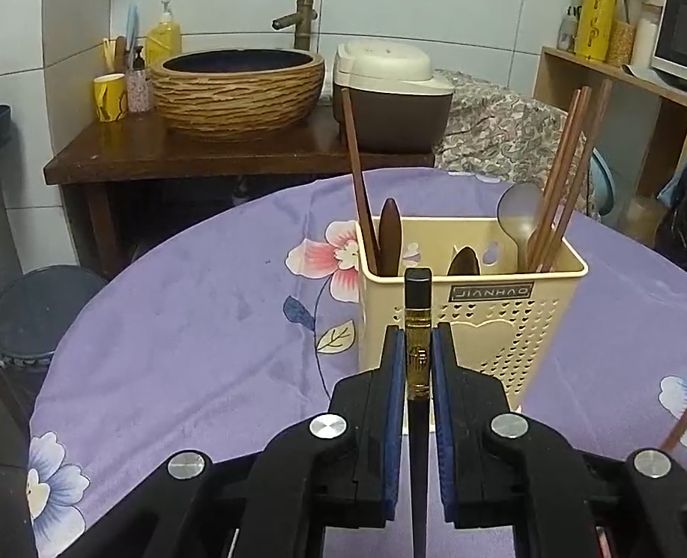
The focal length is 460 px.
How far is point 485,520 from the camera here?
0.068m

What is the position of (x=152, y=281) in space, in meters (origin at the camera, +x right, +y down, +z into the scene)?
(-0.210, 0.008, 0.475)

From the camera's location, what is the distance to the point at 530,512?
2.33 inches

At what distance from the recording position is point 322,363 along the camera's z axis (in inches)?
15.64

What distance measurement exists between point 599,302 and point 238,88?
26.60 inches

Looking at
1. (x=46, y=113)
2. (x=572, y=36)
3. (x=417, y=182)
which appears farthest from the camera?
(x=572, y=36)

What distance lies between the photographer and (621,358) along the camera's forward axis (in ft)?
1.299

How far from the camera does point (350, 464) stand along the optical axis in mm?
79

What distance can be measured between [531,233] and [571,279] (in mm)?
47

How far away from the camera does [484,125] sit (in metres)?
0.862

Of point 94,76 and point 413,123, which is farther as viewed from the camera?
point 94,76

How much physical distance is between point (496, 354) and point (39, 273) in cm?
98.7

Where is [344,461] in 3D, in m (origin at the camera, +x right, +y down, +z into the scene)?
(-0.001, 0.033, 0.079)

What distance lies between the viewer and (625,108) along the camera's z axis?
109.0cm

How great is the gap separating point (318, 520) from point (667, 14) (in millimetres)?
1243

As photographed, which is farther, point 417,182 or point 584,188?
point 584,188

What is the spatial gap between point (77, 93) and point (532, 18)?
126.5cm

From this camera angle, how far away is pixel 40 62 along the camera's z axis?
2.233 ft

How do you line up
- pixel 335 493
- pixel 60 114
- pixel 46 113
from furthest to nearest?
pixel 60 114 > pixel 46 113 > pixel 335 493

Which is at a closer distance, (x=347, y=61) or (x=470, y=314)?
(x=470, y=314)

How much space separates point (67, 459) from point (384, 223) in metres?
0.303

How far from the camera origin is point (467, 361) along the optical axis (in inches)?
11.65

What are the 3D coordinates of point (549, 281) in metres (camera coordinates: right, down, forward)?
(0.123, 0.004, 0.258)
